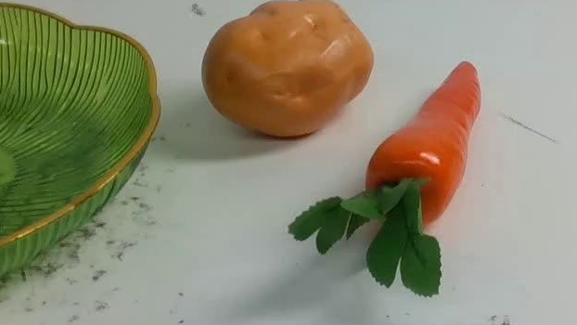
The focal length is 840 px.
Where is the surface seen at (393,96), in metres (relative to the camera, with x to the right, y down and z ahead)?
(0.059, -0.038, 0.476)

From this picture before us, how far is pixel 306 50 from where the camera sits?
0.416 m

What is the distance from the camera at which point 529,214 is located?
14.93 inches

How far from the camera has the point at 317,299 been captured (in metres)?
0.342

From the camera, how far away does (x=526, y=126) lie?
44.2 centimetres

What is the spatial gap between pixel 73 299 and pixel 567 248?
0.678 feet

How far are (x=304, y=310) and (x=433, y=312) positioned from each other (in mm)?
51

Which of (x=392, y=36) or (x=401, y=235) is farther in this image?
(x=392, y=36)

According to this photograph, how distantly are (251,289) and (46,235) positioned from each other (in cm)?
8.0

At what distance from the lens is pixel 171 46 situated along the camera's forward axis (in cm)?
54.0

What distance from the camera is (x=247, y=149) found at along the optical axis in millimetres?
439

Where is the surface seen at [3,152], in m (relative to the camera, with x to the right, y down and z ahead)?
(-0.138, -0.005, 0.443)

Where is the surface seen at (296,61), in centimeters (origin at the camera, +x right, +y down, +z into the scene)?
(0.4, -4.9, 41.3)

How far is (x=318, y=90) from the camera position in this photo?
0.421 m

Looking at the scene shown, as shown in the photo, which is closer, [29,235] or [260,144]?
[29,235]

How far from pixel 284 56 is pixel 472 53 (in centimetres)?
15.7

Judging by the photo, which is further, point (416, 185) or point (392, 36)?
point (392, 36)

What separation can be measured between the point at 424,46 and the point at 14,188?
0.253 m

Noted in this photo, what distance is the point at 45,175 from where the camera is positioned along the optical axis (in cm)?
42.3

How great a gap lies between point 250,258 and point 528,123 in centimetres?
17.6

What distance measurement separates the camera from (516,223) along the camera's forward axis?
37.4cm
